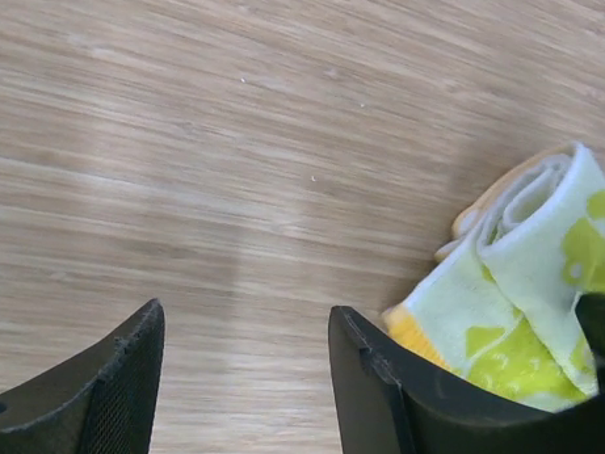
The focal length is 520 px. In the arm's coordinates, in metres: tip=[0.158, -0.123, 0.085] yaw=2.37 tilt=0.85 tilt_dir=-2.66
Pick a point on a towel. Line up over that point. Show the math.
Towel: at (547, 238)
Where the gripper would land: (191, 286)
Error right in the image ≈ 0.150 m
Error up in the image ≈ 0.021 m
Image right, in the arm's axes = (cos(yaw), sin(yaw)) = (cos(2.37), sin(2.37)) = (-0.717, 0.697)
Image up, in the arm's axes = (-sin(yaw), cos(yaw)) = (-0.697, -0.717)
Move = error right × image right + error up × image up = 0.150 × (-0.717, 0.697) + 0.021 × (-0.697, -0.717) = (-0.122, 0.089) m
Goal = tip + move = (0.158, -0.123) + (-0.122, 0.089) = (0.036, -0.034) m
Distance to move = √((-0.122)² + 0.089²) = 0.151 m
Lined up before moving (within 0.02 m)? 0.151 ≥ 0.02, so no
